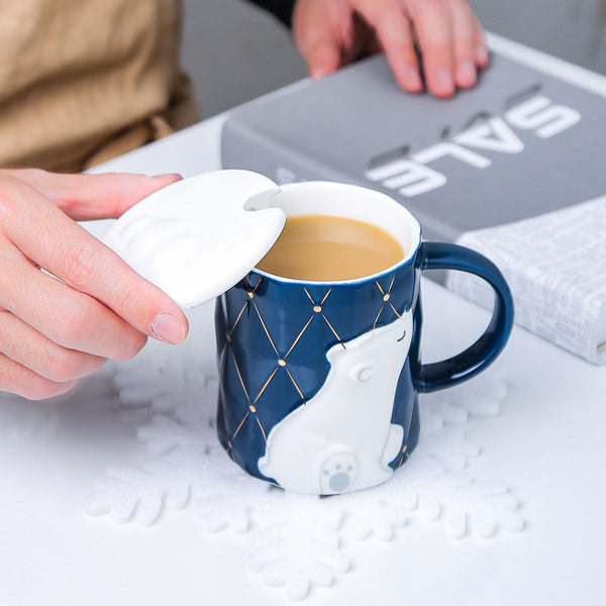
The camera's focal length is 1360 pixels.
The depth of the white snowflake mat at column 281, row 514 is 59.2 cm.
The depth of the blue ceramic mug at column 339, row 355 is 55.4 cm.
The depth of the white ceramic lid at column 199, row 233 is 55.7 cm.
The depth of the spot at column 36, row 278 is 57.7 cm.
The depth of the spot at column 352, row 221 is 60.3 cm.
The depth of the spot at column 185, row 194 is 58.7 cm.
